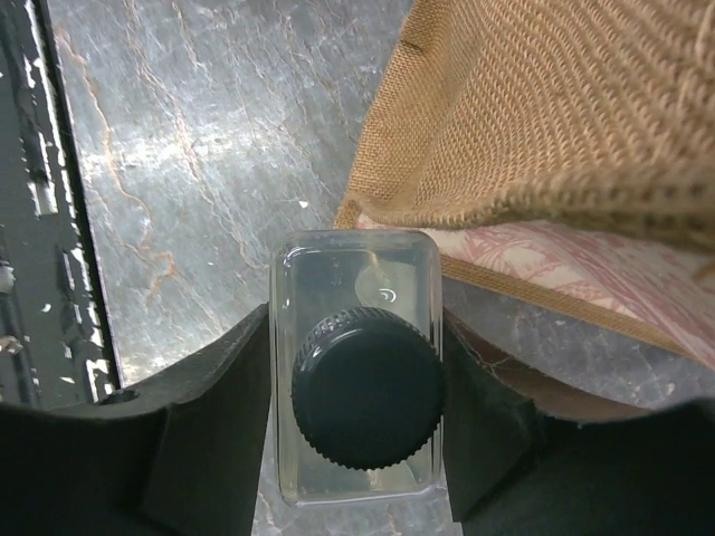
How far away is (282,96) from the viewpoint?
10.45 inches

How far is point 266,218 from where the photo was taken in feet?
0.873

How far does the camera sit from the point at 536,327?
295 millimetres

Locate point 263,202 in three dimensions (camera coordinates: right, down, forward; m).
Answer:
(-0.057, -0.041, 0.266)

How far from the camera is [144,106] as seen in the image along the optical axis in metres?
0.254

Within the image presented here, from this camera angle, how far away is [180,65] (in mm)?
256

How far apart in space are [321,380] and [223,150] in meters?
0.198

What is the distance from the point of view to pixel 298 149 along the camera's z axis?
26.8cm

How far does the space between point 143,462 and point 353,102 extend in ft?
0.830

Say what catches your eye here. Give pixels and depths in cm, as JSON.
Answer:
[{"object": "square bottle", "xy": [358, 352], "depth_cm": 10.5}]

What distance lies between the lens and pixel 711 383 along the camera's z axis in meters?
0.316

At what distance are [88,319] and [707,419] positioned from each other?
28.5 cm

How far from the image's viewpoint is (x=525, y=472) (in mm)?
65

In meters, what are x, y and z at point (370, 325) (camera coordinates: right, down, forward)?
(0.003, 0.014, 0.107)

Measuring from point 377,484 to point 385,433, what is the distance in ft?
0.104

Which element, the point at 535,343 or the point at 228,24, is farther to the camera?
the point at 535,343

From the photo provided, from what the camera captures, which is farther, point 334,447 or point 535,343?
point 535,343

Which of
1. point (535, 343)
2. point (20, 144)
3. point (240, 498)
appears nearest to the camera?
point (240, 498)
